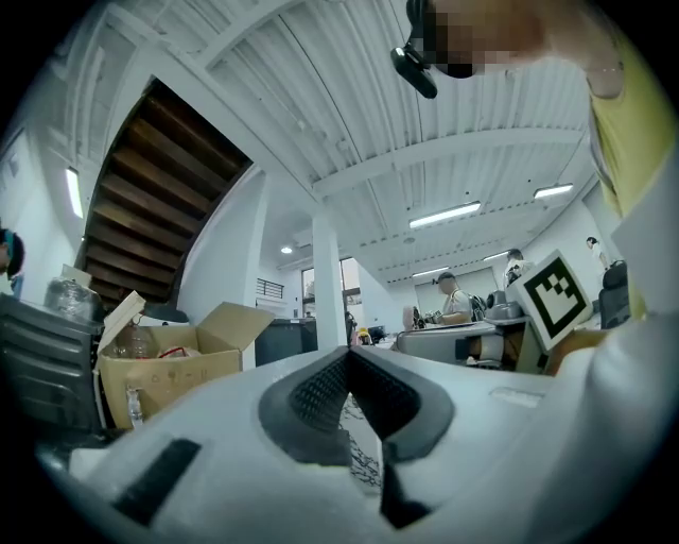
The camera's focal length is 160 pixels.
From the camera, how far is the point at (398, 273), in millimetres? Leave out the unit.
4601

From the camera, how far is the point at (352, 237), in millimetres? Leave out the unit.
2995

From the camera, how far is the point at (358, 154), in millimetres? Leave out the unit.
1506

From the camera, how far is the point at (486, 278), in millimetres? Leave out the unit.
4067

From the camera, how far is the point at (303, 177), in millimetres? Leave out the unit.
1551

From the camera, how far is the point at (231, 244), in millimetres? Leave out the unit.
1194

